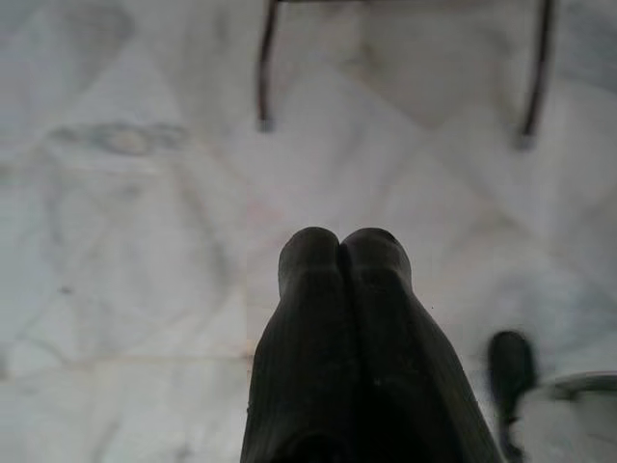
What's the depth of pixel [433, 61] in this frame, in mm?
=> 789 millimeters
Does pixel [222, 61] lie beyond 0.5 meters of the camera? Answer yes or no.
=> yes
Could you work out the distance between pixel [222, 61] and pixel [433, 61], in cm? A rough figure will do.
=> 43 centimeters
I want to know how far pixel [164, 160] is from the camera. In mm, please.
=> 829 millimeters
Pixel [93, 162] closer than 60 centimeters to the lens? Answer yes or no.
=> no
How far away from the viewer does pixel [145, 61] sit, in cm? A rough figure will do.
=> 88 centimeters
